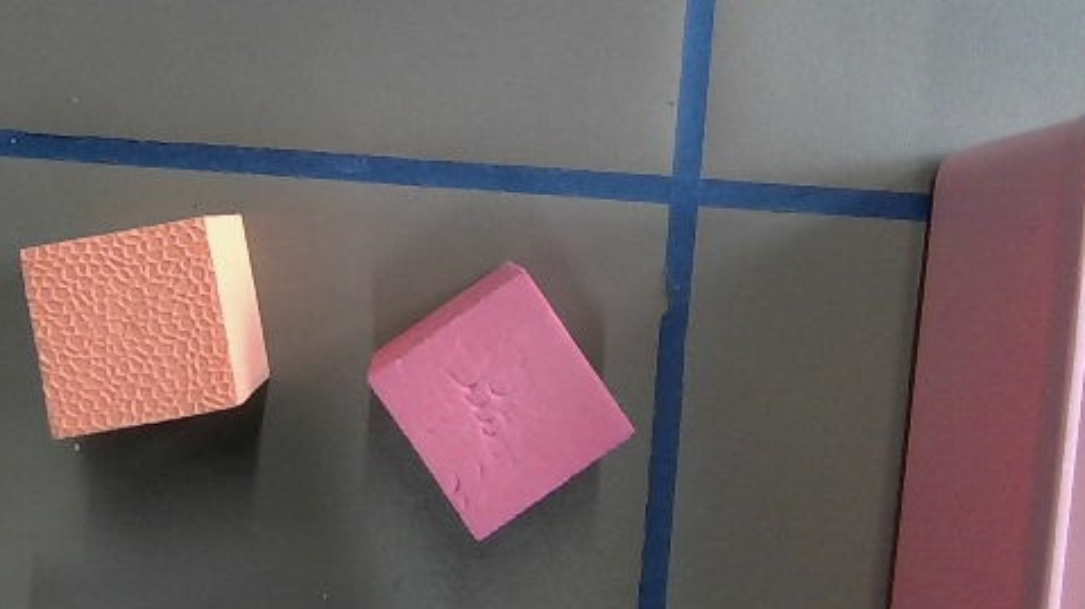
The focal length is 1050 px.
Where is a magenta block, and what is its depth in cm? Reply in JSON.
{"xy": [488, 388], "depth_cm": 32.3}
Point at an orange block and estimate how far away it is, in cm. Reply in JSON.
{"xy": [146, 315], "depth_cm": 32.3}
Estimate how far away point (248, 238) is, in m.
0.382
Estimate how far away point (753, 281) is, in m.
0.378
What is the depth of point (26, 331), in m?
0.384
